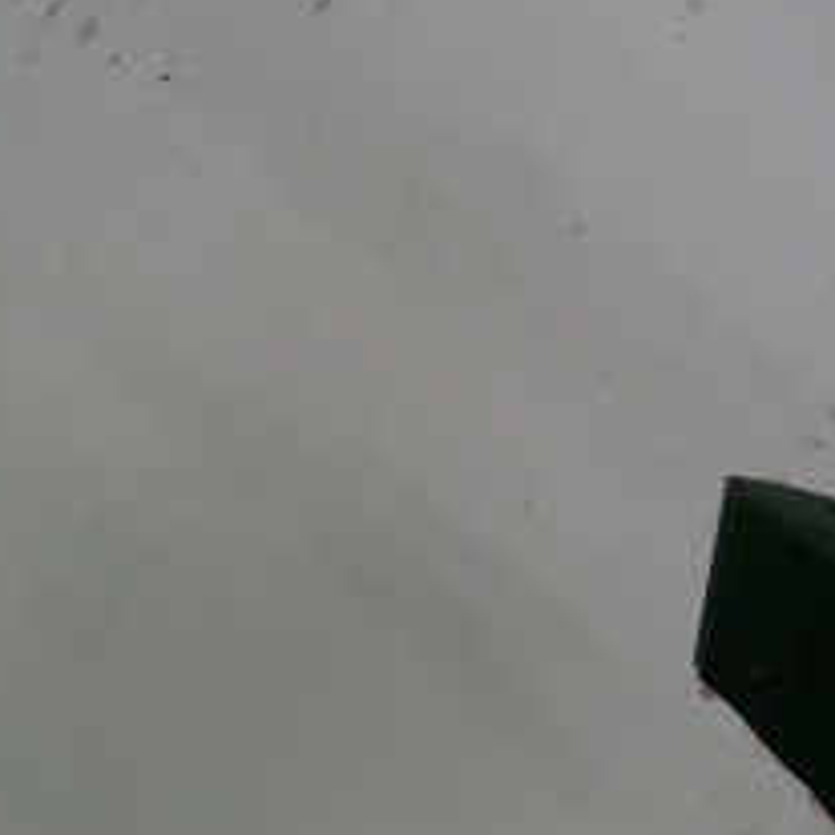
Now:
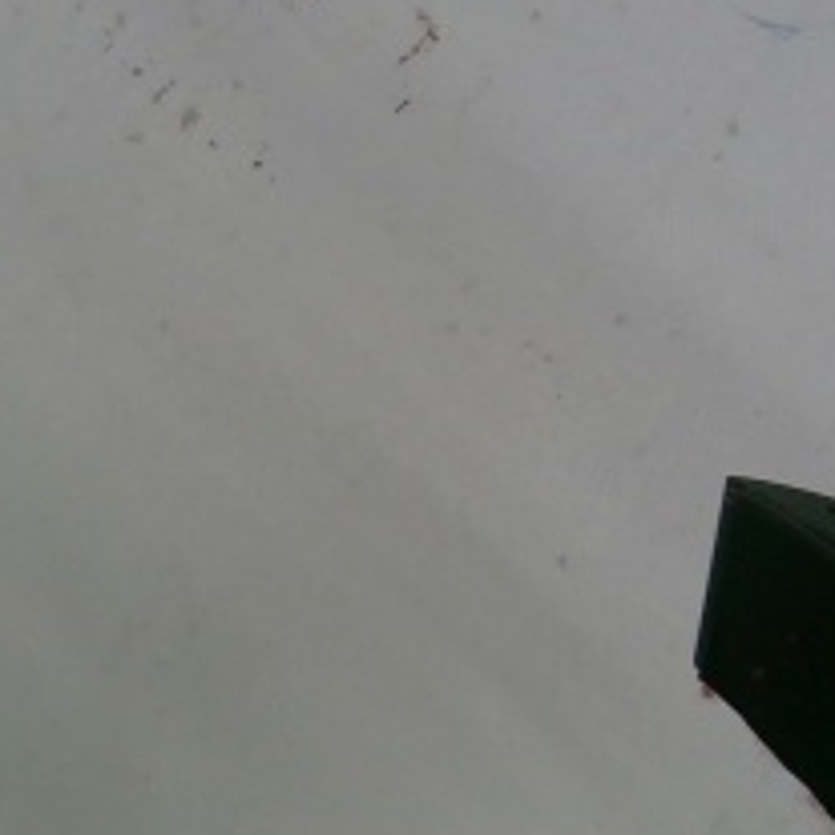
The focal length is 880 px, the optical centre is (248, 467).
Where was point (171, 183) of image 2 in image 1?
[71, 104]
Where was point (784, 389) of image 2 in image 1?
[767, 296]
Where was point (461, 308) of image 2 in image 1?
[399, 225]
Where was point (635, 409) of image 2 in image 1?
[599, 328]
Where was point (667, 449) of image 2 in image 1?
[638, 371]
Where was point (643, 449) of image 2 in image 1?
[610, 373]
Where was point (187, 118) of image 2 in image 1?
[85, 32]
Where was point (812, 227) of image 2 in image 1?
[790, 112]
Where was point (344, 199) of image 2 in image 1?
[263, 111]
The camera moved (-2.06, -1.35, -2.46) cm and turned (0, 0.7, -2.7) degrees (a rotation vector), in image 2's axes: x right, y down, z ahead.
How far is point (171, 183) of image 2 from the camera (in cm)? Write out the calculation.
Same point in image 1: (71, 104)
Lens distortion: small
Without the rotation = (71, 104) rotated by (0, -0.7, 2.7) degrees = (77, 95)
Parallax in x = 77 − 171 = -94 px
Pixels from centre = 77 − 248 = -171 px
Depth = (focal length × move right − pixels from centre × move ahead) / parallax = (880 × (-2.06) − (-171) × (-2.46)) / (-94) = (-1812.8 − 420.66) / (-94) = -2233.46 / (-94) = 23.8 cm
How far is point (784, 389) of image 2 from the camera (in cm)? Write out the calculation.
Same point in image 1: (767, 296)
Lens distortion: small
Without the rotation = (767, 296) rotated by (0, -0.7, 2.7) degrees = (760, 321)
Parallax in y = 321 − 389 = -68 px
Pixels from centre = 321 − 467 = -146 px
Depth = (focal length × move down − pixels from centre × move ahead) / parallax = (880 × (-1.35) − (-146) × (-2.46)) / (-68) = (-1188 − 359.16) / (-68) = -1547.16 / (-68) = 22.8 cm
